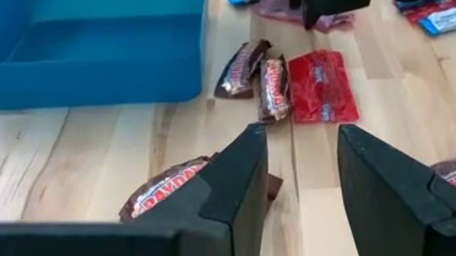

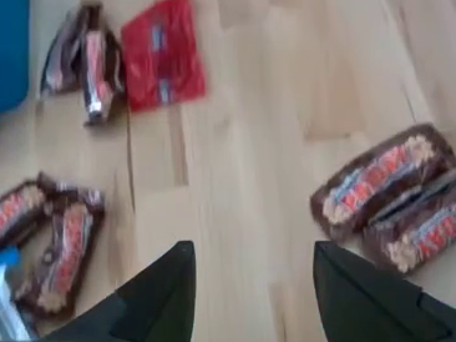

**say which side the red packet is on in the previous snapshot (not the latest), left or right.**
Right

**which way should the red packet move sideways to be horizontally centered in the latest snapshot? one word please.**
Right

